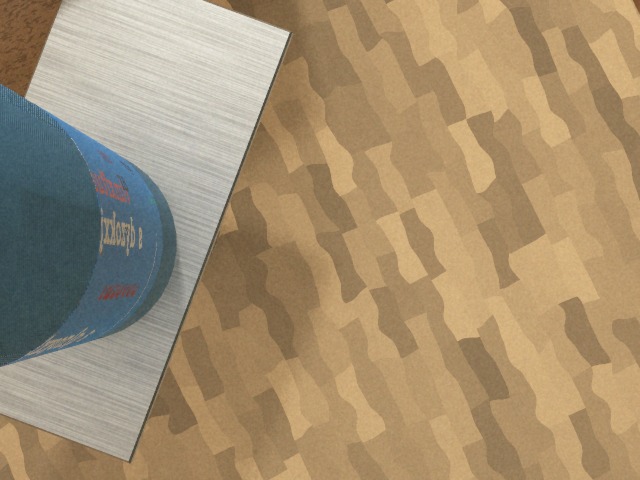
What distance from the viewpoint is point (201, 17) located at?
448mm

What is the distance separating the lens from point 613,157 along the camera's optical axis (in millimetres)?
609

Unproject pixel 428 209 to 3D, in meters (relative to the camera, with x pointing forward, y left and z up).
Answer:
(0.608, -0.068, 0.019)

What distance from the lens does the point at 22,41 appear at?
536 millimetres

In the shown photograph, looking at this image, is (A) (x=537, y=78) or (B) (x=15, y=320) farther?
(A) (x=537, y=78)

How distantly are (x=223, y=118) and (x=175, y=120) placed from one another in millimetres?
22

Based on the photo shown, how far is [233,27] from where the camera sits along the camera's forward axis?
44.8 cm

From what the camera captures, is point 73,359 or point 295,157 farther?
point 295,157

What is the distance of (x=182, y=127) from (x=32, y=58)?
0.17m

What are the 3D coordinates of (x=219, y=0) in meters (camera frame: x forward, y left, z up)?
(0.613, 0.064, 0.152)

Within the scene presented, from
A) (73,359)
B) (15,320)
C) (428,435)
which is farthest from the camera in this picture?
(428,435)

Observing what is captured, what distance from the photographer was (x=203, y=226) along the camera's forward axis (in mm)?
445

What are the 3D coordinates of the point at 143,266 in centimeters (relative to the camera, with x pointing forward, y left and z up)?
(36.7, 6.7, -1.0)

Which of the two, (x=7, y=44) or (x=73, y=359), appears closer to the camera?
(x=73, y=359)

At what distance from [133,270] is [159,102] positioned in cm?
12.2

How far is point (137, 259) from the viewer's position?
0.35 m

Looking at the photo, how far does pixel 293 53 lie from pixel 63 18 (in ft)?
0.63

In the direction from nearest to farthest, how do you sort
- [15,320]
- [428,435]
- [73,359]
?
[15,320], [73,359], [428,435]

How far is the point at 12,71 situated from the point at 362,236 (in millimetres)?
231

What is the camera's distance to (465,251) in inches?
23.90

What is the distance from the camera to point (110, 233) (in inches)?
11.93

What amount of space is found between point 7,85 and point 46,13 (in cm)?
7.2

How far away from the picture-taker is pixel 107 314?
34.7cm
